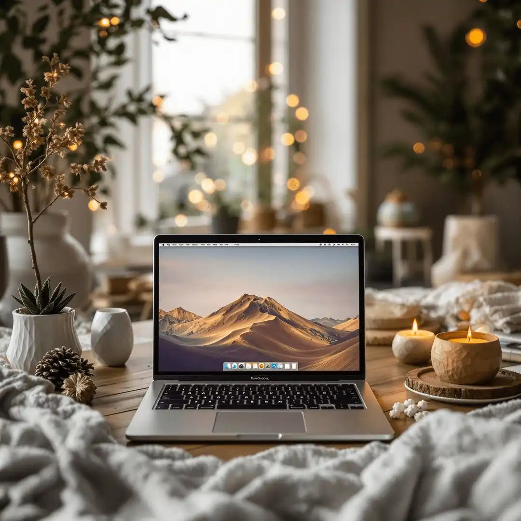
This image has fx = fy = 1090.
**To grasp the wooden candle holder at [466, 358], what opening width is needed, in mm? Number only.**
95

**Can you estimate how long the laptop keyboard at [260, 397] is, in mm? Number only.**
270

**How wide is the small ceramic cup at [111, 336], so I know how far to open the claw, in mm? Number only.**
66

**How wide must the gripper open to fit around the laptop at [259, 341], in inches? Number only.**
11.7

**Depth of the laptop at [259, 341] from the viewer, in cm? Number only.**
154.6

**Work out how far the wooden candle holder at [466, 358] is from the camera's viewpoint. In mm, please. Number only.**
1459

